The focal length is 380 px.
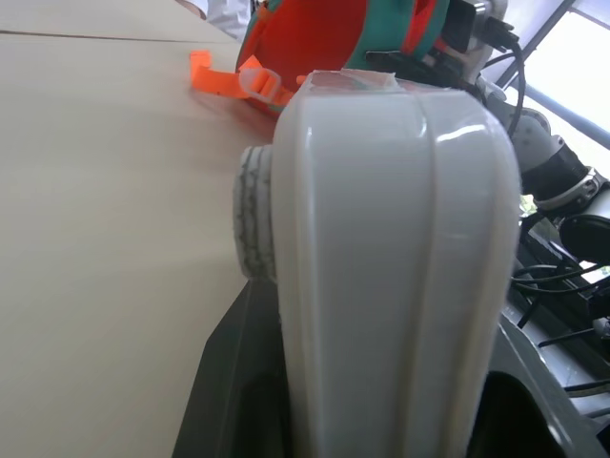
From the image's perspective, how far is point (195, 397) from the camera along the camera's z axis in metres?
0.061

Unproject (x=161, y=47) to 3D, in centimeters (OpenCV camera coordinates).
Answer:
(-13.9, -17.8, 36.0)

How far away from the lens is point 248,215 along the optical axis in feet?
0.211

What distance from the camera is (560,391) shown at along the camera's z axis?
66 millimetres

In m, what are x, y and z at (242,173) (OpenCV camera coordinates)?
(-0.011, -0.010, 0.065)

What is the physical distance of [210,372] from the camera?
0.206 feet

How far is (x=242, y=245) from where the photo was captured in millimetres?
65

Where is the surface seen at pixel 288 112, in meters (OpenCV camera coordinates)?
(-0.003, -0.021, 0.066)

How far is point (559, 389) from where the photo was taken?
0.066 m

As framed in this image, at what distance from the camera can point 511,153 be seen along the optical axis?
64mm

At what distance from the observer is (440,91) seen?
0.070 m

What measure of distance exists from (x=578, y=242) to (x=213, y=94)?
0.389m

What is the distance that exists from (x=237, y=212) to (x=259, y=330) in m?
0.021

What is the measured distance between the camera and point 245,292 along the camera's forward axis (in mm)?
75
